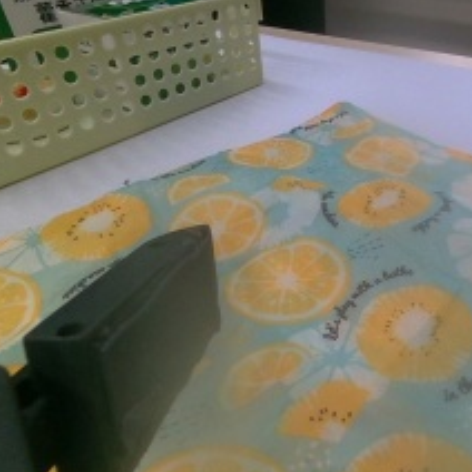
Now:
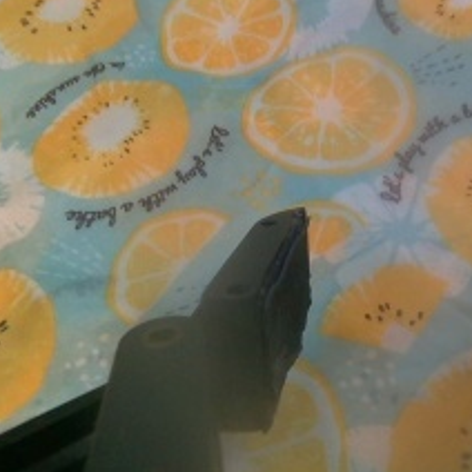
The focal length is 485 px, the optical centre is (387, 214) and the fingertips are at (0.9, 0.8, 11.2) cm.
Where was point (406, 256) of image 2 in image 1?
[340, 375]
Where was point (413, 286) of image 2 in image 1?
[344, 395]
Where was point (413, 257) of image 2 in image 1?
[345, 375]
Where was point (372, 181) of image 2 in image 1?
[318, 326]
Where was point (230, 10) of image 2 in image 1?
[219, 217]
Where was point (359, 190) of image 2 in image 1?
[308, 333]
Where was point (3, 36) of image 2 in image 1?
[52, 243]
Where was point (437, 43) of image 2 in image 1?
[364, 231]
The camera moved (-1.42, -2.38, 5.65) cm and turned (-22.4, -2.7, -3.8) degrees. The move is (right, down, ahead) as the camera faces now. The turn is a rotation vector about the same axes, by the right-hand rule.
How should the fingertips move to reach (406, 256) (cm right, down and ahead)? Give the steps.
In image 1: (340, 375)
Lens distortion: small
Without the rotation = (340, 375) rotated by (22.4, 2.7, 3.8) degrees = (361, 177)
Parallax in y = 177 - 256 = -79 px
Pixels from centre = 177 - 214 = -37 px
Depth = (focal length * move down - pixels from centre * move ahead) / parallax = (485 * (-2.38) - (-37) * 5.65) / (-79) = (-1154.3 - (-209.05)) / (-79) = -945.25 / (-79) = 12.0 cm
Right of the camera = (x - centre x) * depth / focal length = (406 - 387) * 12.0 / 485 = 0.5 cm
Down from the camera = (y - centre y) * depth / focal length = (256 - 214) * 12.0 / 485 = 1.0 cm
From the fingertips = (right, down, depth) - fingertips = (0.5, 1.0, 12.0) - (0.9, 0.8, 11.2) = (-0.4, 0.2, 0.8) cm
Between the fingers? maybe
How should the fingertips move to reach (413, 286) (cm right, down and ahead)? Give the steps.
In image 1: (344, 395)
Lens distortion: small
Without the rotation = (344, 395) rotated by (22.4, 2.7, 3.8) degrees = (364, 195)
Parallax in y = 195 - 286 = -91 px
Pixels from centre = 195 - 214 = -19 px
Depth = (focal length * move down - pixels from centre * move ahead) / parallax = (485 * (-2.38) - (-19) * 5.65) / (-91) = (-1154.3 - (-107.35)) / (-91) = -1046.95 / (-91) = 11.5 cm
Right of the camera = (x - centre x) * depth / focal length = (413 - 387) * 11.5 / 485 = 0.6 cm
Down from the camera = (y - centre y) * depth / focal length = (286 - 214) * 11.5 / 485 = 1.7 cm
From the fingertips = (right, down, depth) - fingertips = (0.6, 1.7, 11.5) - (0.9, 0.8, 11.2) = (-0.3, 0.9, 0.3) cm
Between the fingers? yes
